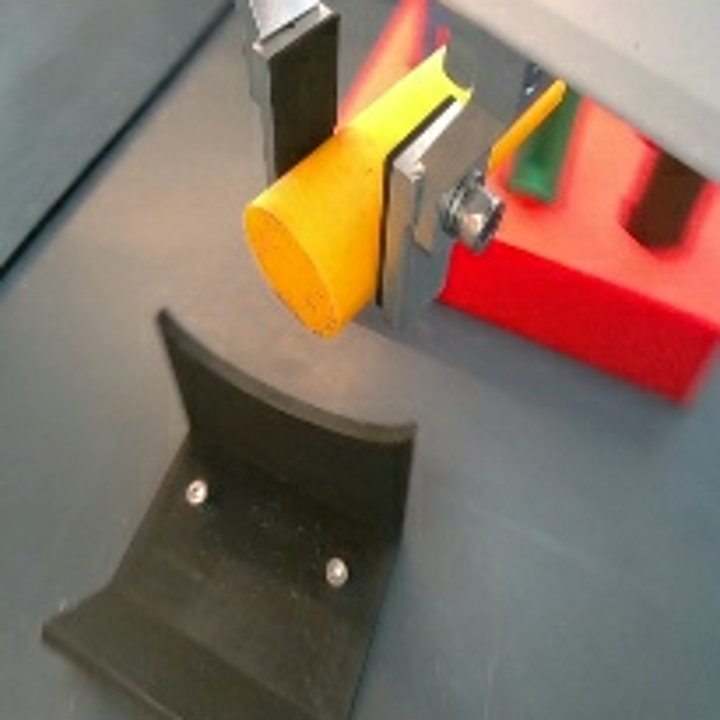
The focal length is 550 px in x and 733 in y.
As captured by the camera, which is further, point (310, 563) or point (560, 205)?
point (560, 205)

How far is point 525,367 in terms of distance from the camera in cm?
32.1

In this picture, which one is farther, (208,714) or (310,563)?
(310,563)

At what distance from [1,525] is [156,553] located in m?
0.086

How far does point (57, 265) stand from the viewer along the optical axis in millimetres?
353

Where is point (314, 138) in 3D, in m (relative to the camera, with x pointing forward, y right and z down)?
(0.147, -0.012, -0.045)

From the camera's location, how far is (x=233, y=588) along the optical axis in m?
0.250

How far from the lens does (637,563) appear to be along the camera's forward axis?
0.269 metres

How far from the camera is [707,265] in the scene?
29.2 cm

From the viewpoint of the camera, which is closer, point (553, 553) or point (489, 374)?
point (553, 553)

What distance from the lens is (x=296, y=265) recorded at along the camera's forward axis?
133mm

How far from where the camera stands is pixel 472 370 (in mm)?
319

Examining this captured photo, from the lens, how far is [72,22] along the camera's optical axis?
39.9cm

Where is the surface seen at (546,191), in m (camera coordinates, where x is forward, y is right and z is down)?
(0.308, 0.103, -0.070)

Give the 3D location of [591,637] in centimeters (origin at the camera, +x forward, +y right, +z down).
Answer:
(25.2, 10.3, 9.3)

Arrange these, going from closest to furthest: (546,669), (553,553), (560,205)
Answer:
(546,669) → (553,553) → (560,205)

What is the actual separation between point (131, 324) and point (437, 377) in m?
0.187

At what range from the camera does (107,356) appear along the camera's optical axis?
0.319 metres

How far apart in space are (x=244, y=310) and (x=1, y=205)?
0.174 m

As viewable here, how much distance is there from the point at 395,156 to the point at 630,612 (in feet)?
0.715

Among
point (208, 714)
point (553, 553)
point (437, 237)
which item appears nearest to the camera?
point (437, 237)

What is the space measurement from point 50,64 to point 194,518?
29.0cm

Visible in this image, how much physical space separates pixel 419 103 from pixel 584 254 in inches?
6.88
